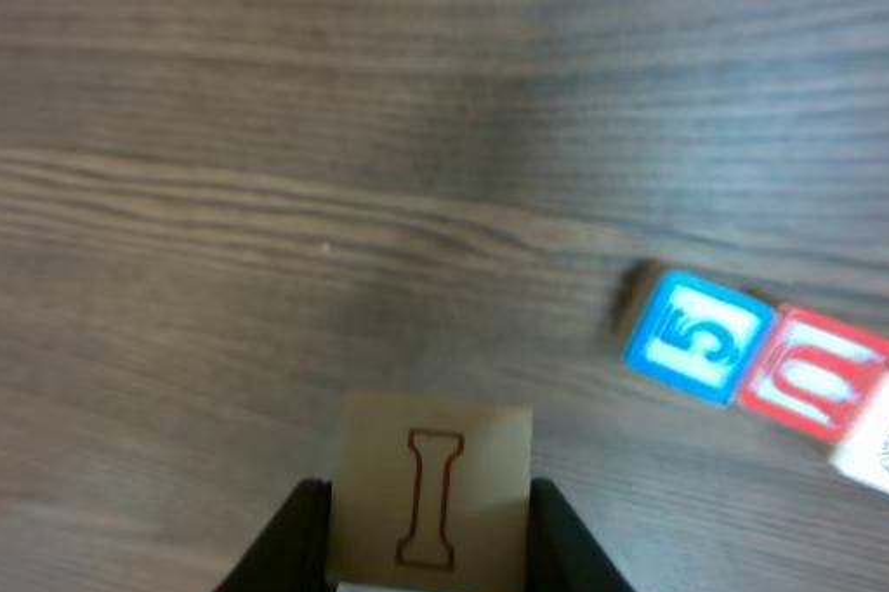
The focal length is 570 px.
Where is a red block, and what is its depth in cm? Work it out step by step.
Location: (823, 361)
Edge pixels: (800, 428), (846, 325)
Size in the image = √((846 − 800)² + (428 − 325)²) = 113 px
Real size ≈ 2.9 cm
Distance from the camera = focal length × real size ÷ size in the image = 570 × 2.9 ÷ 113 = 14.6 cm
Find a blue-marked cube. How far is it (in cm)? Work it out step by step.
Location: (705, 327)
Edge pixels: (644, 312), (752, 360)
Size in the image = √((752 − 644)² + (360 − 312)²) = 118 px
Real size ≈ 3.0 cm
Distance from the camera = focal length × real size ÷ size in the image = 570 × 3.0 ÷ 118 = 14.5 cm
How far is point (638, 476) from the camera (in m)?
0.194
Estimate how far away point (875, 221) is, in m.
0.162
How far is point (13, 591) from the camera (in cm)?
28.7
